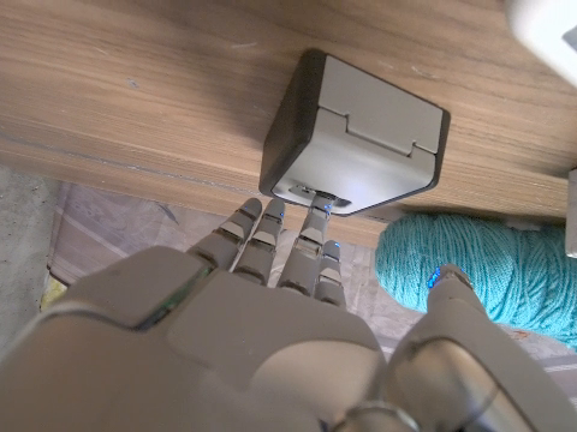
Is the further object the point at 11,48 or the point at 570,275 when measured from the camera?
the point at 570,275

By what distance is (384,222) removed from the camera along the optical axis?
0.393 m

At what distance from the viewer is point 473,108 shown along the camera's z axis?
13.7 centimetres

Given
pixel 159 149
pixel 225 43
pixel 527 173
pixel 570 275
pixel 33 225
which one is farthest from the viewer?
pixel 33 225

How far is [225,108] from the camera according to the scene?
0.641ft

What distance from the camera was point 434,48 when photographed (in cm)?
11.2

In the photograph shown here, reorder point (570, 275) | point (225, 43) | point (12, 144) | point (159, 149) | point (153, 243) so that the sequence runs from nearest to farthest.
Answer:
point (225, 43) < point (570, 275) < point (159, 149) < point (12, 144) < point (153, 243)

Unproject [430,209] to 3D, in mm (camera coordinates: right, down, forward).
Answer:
(166, -7, 298)

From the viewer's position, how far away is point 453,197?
0.825 ft

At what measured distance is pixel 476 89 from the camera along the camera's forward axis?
0.412 feet

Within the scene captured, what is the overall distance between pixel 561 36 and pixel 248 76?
0.135 m

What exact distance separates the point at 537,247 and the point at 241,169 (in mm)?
315

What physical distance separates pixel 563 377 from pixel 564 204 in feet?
2.321

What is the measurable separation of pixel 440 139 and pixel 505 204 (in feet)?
0.588

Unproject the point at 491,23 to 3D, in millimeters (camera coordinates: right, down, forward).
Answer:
(76, -67, 96)

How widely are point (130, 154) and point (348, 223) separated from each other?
12.83 inches

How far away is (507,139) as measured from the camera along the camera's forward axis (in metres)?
0.154

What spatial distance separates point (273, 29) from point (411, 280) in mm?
254

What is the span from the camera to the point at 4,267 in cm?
66.5

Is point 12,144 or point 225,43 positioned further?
point 12,144

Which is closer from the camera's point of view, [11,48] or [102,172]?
[11,48]

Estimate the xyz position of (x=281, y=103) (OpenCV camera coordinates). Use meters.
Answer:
(-0.003, -0.063, 0.165)

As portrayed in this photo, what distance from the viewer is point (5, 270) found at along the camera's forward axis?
2.191 ft
